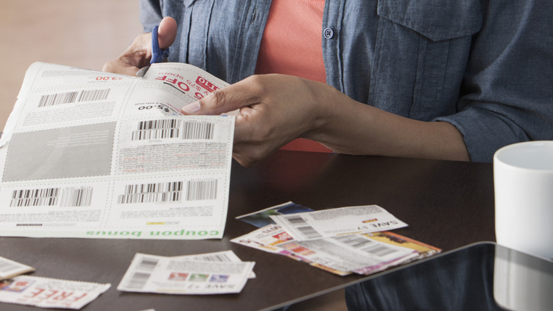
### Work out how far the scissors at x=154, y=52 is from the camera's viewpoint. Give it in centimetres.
Roughly 96 cm.

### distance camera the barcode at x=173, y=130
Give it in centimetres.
Roughly 71 cm.

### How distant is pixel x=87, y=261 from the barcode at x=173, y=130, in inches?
Roughly 6 in.

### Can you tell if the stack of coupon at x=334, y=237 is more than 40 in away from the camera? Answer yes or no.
No.

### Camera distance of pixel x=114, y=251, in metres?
Roughly 0.63 m.

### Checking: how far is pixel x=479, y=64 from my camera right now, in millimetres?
Roughly 969 mm.

